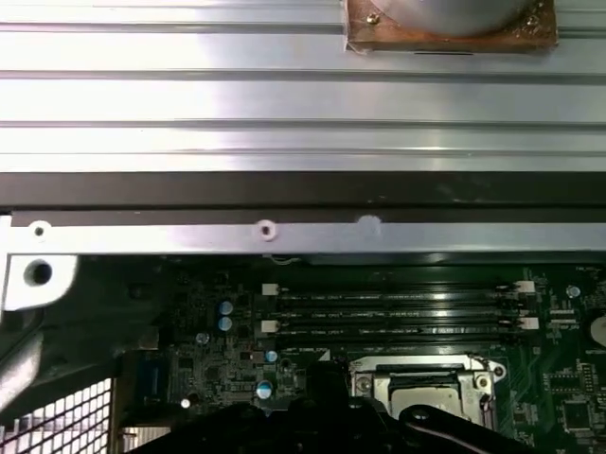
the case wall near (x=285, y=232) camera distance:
84 mm
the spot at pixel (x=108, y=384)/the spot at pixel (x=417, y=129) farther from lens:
The spot at pixel (x=417, y=129)
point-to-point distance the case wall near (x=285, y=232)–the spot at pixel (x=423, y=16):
262 mm
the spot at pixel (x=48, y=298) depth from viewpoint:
82 mm
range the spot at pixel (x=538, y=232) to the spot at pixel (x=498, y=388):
179 mm
